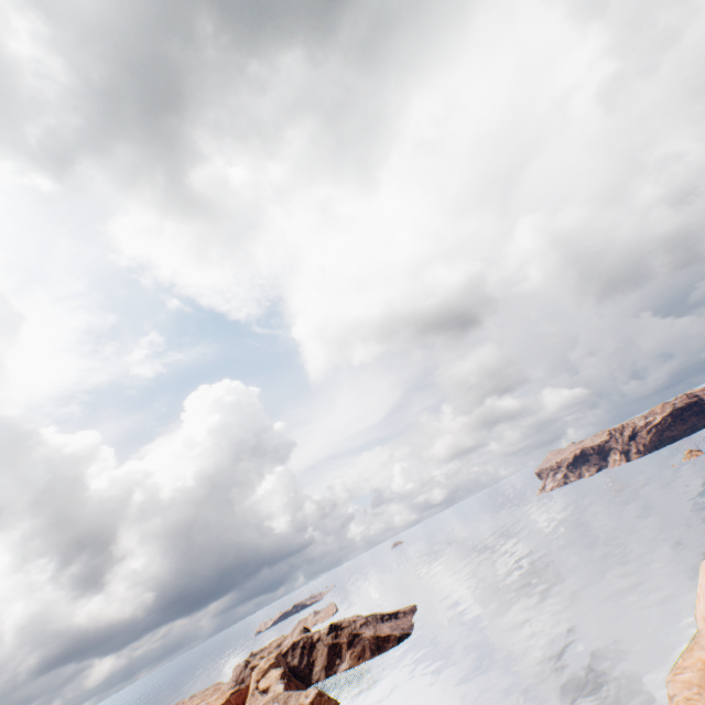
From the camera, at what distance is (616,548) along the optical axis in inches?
3056

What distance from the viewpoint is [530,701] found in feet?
150

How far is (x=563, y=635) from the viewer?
5594 centimetres

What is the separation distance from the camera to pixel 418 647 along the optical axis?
79688 millimetres

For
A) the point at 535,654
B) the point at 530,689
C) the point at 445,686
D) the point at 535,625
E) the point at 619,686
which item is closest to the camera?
the point at 619,686

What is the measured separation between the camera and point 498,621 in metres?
71.8

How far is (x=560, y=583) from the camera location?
74.5m

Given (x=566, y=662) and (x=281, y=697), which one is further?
(x=281, y=697)

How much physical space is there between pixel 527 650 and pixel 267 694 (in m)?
53.1

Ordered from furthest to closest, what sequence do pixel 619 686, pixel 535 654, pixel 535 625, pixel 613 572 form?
pixel 613 572, pixel 535 625, pixel 535 654, pixel 619 686

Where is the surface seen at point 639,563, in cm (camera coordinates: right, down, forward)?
(5358, 3938, 6581)

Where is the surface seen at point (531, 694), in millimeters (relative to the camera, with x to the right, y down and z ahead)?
(23693, 45271, 46656)

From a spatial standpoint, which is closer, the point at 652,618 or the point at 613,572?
the point at 652,618

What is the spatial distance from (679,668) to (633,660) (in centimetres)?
4806

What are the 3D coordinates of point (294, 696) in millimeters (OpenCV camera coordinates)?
(-10705, 63721, 65250)

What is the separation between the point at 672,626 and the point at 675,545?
26.9m

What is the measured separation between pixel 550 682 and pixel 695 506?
59.0 meters

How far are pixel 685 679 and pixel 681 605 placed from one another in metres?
56.8

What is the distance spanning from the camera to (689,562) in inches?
2282

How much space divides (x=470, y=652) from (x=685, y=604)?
35.9 meters

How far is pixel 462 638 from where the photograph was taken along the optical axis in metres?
72.9

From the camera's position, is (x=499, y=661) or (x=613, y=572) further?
(x=613, y=572)

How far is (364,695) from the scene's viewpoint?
70188 mm
